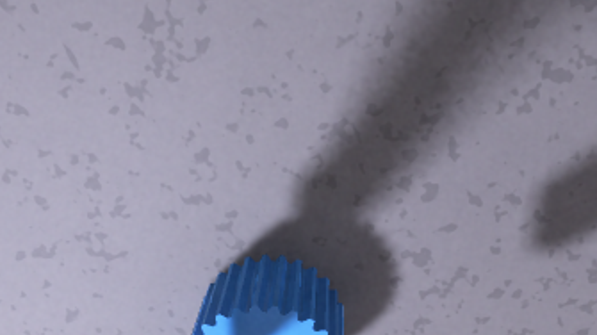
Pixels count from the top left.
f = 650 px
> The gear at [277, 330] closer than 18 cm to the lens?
Yep
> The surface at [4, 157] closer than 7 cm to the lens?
Nope
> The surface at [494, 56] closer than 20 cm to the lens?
Yep
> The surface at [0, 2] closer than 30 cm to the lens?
Yep
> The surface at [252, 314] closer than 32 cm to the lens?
Yep
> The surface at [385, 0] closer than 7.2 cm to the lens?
Nope
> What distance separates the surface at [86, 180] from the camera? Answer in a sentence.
It's roughly 15.1 cm from the lens.
